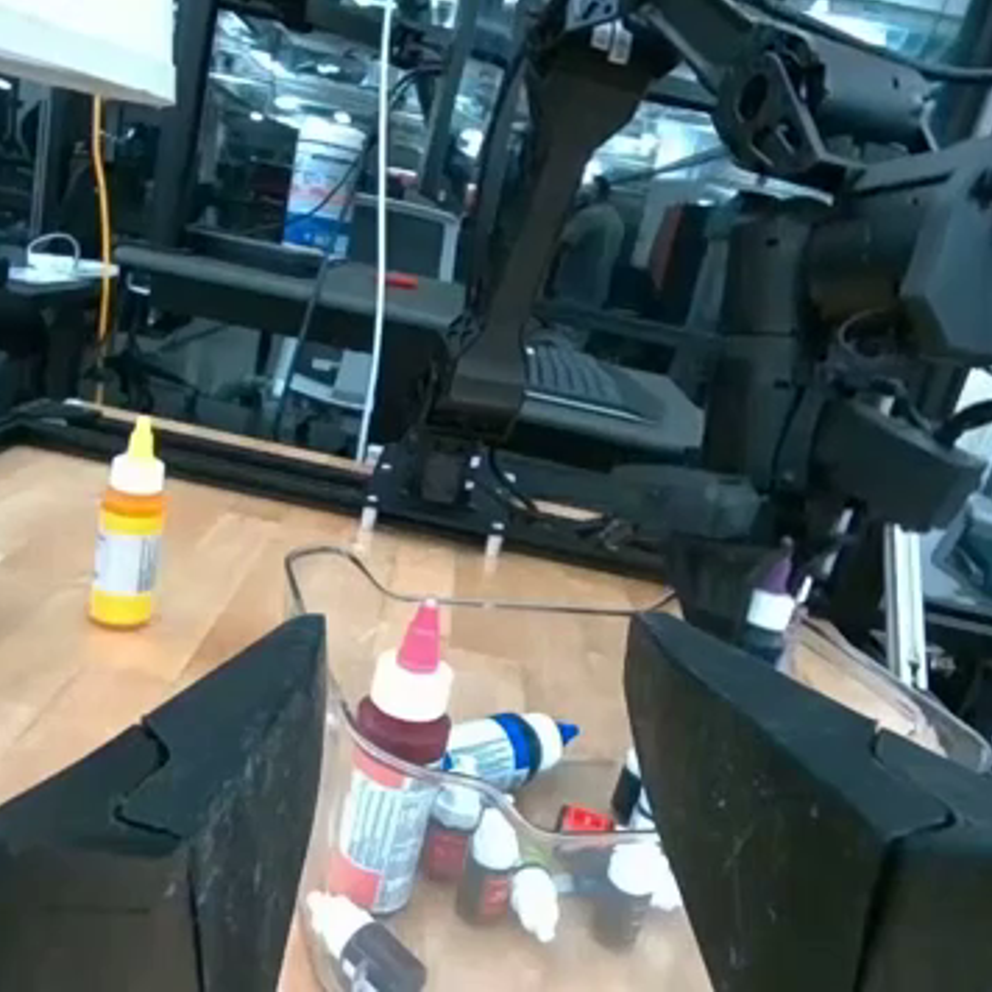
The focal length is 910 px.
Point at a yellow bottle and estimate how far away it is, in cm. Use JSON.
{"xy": [132, 508], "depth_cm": 48.2}
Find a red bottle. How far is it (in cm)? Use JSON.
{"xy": [405, 725], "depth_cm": 30.6}
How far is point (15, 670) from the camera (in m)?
0.445
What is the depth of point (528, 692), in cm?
52.6
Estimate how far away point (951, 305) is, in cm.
30.4
